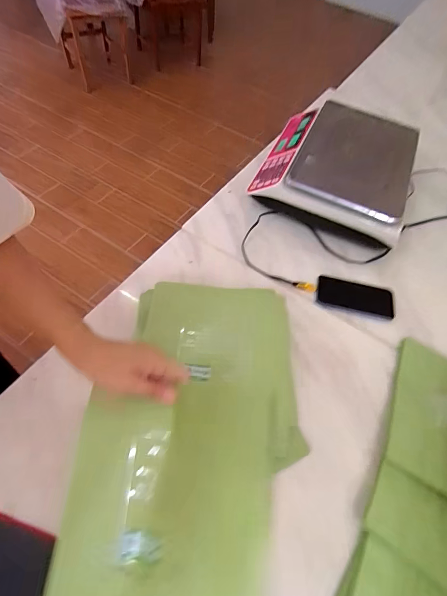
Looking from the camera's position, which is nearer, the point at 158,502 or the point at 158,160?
the point at 158,502

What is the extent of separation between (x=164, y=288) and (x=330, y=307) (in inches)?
11.97

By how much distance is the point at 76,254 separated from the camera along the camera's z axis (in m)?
1.517

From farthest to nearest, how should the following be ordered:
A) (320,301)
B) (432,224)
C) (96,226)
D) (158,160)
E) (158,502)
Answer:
(158,160), (96,226), (432,224), (320,301), (158,502)

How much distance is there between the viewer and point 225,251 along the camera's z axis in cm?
67.3

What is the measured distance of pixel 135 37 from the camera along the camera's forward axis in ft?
6.903

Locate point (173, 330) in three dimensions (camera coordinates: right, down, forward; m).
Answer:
(-0.079, 0.052, 0.531)

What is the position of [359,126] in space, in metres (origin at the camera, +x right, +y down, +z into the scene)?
(0.318, -0.400, 0.781)

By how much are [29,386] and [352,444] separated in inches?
18.76

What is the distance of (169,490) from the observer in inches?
14.07

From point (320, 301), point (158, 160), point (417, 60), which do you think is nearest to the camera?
point (320, 301)

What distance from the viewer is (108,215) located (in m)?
1.641

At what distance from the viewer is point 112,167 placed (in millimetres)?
1828

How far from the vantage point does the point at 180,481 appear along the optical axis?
0.365m

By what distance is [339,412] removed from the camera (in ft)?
1.672

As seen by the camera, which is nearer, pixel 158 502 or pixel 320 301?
pixel 158 502

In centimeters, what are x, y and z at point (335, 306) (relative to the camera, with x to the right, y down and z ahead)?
(20.7, 1.6, 61.6)

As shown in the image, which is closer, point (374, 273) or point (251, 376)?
point (251, 376)

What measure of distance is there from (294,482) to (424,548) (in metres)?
0.166

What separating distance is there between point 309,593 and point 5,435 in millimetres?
432

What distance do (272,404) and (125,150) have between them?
6.093 feet

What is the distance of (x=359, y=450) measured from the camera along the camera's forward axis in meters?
0.473

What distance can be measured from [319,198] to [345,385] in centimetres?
34.6
